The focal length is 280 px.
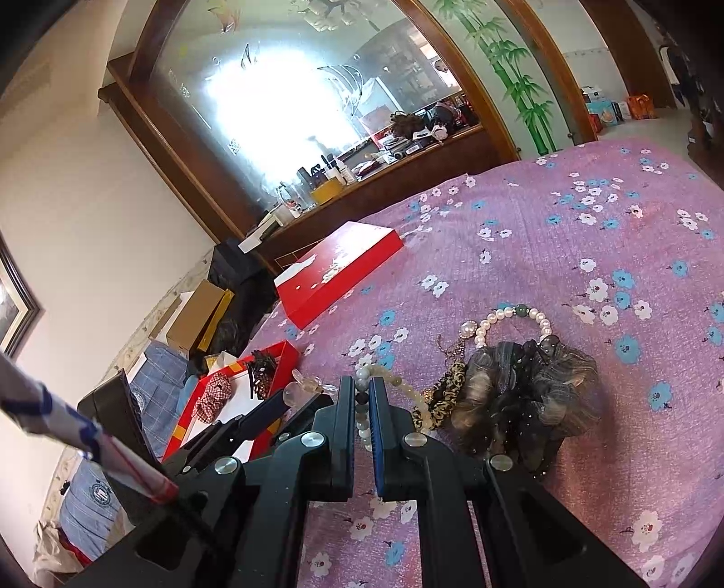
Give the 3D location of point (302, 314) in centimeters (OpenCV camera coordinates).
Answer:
(-9.8, 3.4, 45.3)

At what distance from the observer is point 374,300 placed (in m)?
0.397

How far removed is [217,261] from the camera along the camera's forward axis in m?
1.381

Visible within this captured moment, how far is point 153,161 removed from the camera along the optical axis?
1.155 metres

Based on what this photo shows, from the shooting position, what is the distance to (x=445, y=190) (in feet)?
1.746

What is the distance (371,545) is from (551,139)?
97.0cm

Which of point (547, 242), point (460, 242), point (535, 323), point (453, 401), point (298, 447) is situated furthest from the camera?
point (460, 242)

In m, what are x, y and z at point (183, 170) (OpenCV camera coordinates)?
(-0.907, -0.653, 1.118)

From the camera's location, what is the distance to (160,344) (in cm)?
114.4

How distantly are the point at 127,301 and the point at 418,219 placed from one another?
161.4cm

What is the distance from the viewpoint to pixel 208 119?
3.526ft

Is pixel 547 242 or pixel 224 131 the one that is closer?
pixel 547 242

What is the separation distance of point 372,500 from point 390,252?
384 mm

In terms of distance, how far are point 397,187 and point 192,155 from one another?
1132 millimetres

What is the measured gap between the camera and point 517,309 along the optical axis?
224mm

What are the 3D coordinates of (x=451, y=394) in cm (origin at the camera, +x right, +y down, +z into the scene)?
(5.7, 6.3, 16.1)

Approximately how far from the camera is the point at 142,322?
1239 mm

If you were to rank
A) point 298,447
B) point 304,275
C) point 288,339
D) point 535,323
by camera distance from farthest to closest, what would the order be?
point 304,275, point 288,339, point 535,323, point 298,447

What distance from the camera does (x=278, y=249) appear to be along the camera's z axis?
1.220 meters

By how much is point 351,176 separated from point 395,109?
278 mm

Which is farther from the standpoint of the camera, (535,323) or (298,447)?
(535,323)

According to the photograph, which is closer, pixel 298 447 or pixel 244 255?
pixel 298 447

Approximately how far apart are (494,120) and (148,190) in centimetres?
183.3
